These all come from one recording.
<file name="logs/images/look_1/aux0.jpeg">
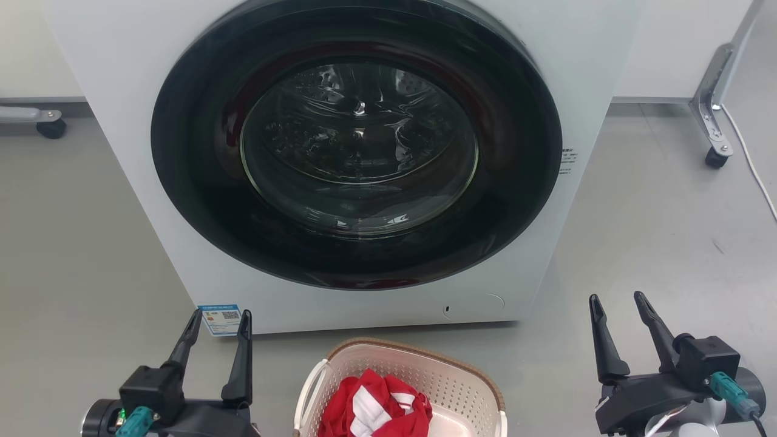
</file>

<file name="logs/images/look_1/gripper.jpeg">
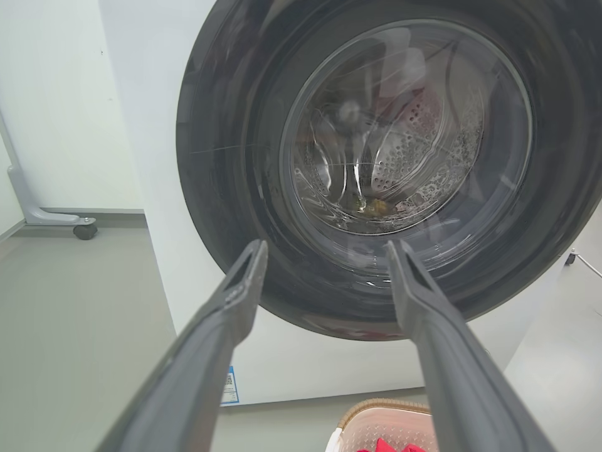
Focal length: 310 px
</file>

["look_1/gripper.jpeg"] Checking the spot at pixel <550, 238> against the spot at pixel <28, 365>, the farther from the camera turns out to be the spot at pixel <28, 365>.
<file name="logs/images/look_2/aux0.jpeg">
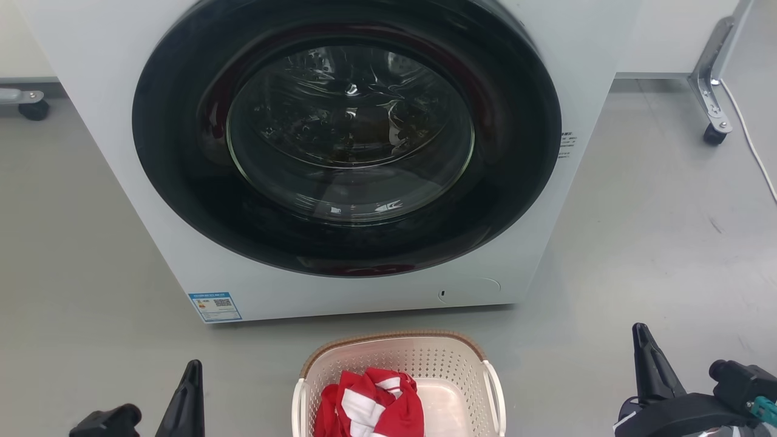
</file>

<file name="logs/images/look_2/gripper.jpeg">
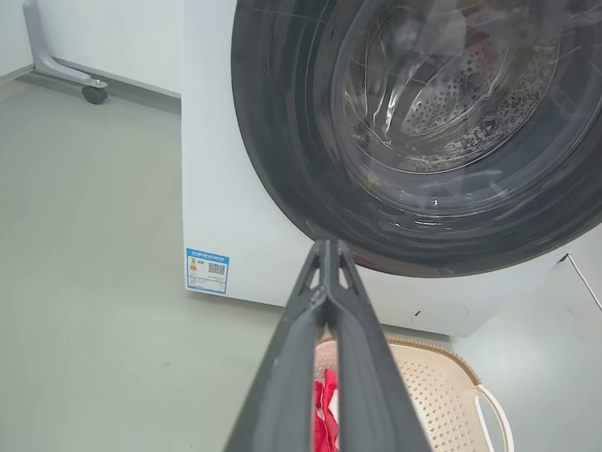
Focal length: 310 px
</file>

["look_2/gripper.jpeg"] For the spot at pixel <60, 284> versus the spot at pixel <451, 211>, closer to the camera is the spot at pixel <451, 211>.
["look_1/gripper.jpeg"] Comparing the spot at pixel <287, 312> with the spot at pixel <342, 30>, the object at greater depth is the spot at pixel <287, 312>.
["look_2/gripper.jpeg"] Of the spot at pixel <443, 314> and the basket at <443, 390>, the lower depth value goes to the basket at <443, 390>.
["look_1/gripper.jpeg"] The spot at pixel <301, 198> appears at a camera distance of 386 mm.
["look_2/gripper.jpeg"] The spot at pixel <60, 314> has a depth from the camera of 477 mm.
